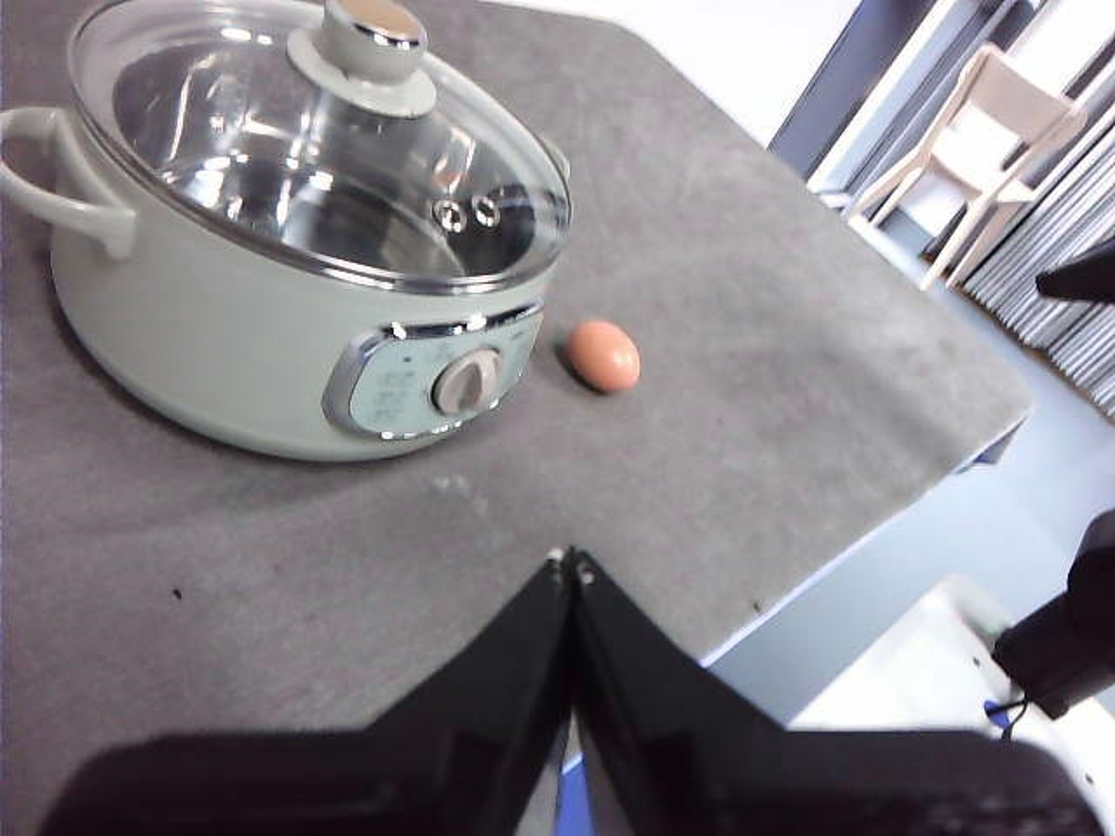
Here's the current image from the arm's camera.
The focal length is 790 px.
Input: Find the true width of the egg.
[1] 0.060 m
[2] 0.036 m
Output: [1]
Input: Depth estimate for the pot, please.
[1] 0.342 m
[2] 0.499 m
Output: [1]
Input: If I'm looking through this camera, how far away is the egg?
[1] 0.114 m
[2] 0.548 m
[3] 1.203 m
[4] 0.250 m
Output: [2]
